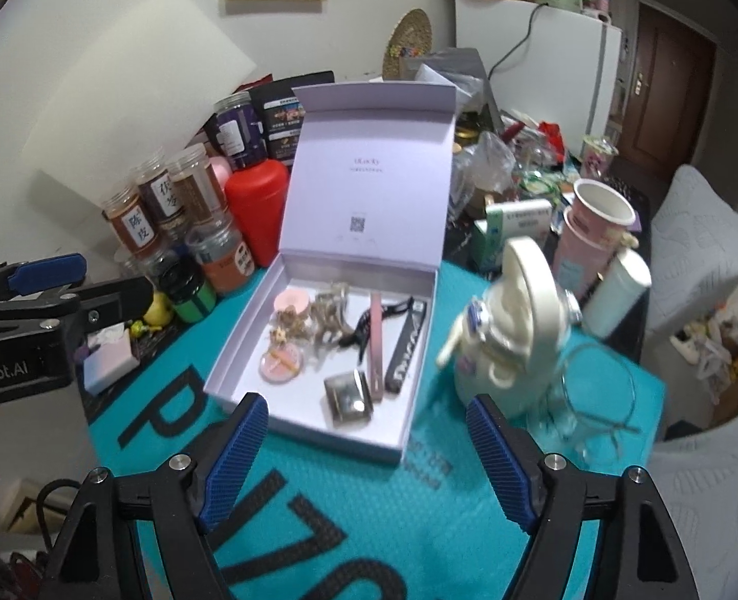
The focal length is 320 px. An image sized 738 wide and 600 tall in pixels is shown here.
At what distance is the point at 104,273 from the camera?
428mm

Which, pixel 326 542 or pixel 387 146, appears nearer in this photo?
pixel 326 542

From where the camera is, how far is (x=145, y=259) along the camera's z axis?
0.396 meters

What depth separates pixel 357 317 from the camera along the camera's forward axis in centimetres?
41.6

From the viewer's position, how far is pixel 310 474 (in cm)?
29.4

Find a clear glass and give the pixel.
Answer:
[594,407]

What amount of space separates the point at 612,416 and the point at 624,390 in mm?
28

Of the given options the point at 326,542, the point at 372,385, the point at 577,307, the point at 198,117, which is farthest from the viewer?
the point at 198,117

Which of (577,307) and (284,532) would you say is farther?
(284,532)

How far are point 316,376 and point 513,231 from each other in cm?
32.9

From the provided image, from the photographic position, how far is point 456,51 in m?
0.437

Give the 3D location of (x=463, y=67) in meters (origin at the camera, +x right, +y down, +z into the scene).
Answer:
(0.179, -0.441, 0.457)

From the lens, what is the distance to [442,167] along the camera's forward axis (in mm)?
375

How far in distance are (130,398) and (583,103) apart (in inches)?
48.92

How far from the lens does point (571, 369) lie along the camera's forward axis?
0.244m

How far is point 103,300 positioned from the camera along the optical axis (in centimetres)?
8.9

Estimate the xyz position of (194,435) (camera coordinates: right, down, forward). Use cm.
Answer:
(-21.7, 16.7, 32.2)

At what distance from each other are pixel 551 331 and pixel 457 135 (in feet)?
1.558
